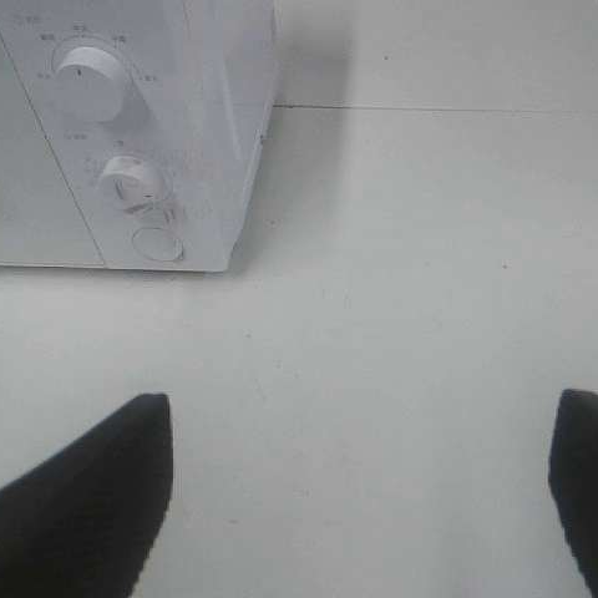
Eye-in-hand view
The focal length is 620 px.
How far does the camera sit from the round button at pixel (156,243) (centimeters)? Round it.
45
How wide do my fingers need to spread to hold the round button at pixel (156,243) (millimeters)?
35
